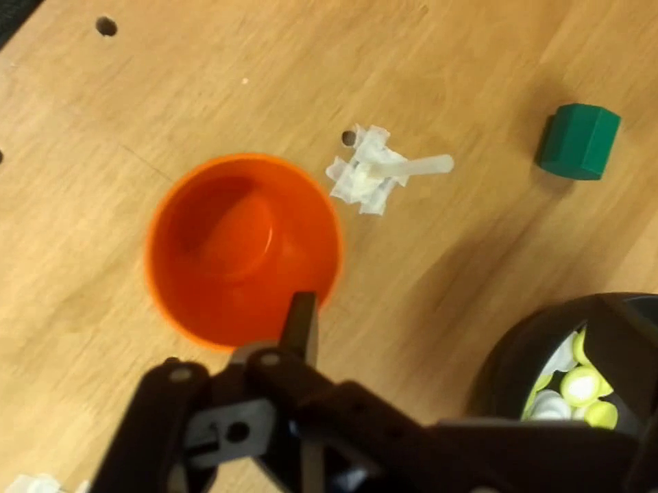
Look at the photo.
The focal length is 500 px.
Input: point (558, 426) or the cup seen at (243, 239) nearer to camera
Output: Point (558, 426)
Input: Say the depth of point (402, 232). [inches]
Output: 12.2 in
Input: Is point (530, 395) at less than 4 in from the camera? Yes or no?
Output: No
Input: In this picture, how far from the camera is point (628, 92)? [inches]
Output: 13.5 in
Input: What's the depth to point (424, 420)? [inches]
Output: 13.2 in
Input: Checking: how far is point (406, 151) from my camera right now? [inches]
Output: 11.9 in
